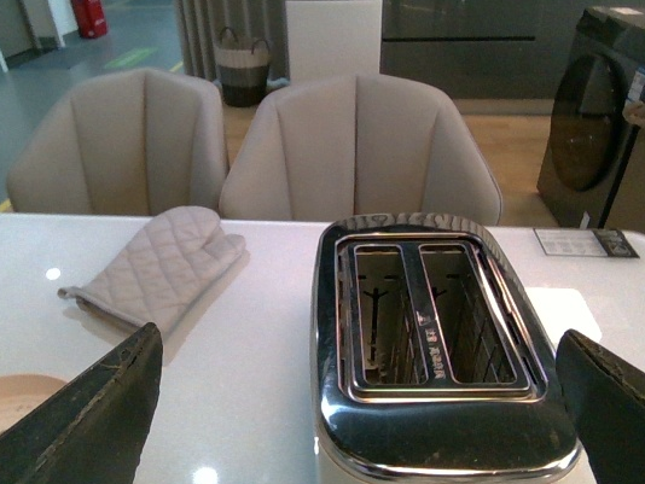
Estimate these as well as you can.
measured depth of the spot at pixel 100,136 - 98 cm
farther target (the spot at pixel 127,400, the spot at pixel 462,190) - the spot at pixel 462,190
nearer of the spot at pixel 492,438 and the spot at pixel 108,273 - the spot at pixel 492,438
greater camera distance (the spot at pixel 260,480, the spot at pixel 195,397) - the spot at pixel 195,397
